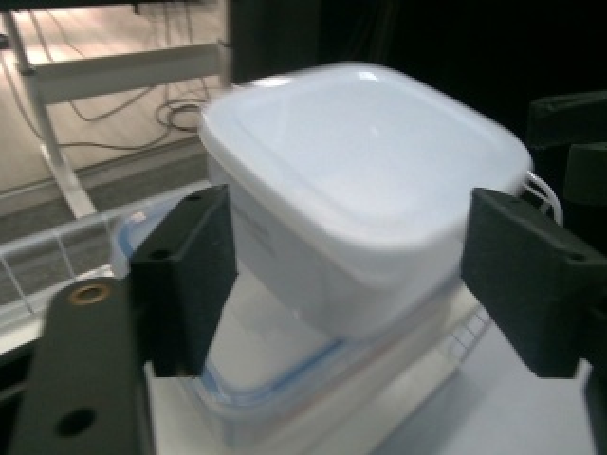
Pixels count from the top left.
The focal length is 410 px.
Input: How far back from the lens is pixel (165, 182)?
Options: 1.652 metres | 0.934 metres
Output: 1.652 metres
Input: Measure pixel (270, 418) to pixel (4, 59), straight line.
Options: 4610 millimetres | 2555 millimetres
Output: 2555 millimetres
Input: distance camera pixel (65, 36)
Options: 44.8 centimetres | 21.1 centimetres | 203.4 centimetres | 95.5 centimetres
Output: 203.4 centimetres
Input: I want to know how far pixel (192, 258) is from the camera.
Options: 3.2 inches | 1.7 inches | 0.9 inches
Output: 3.2 inches
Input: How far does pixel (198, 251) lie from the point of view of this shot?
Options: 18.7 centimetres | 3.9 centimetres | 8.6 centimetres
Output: 8.6 centimetres
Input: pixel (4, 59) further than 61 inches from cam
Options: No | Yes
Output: Yes
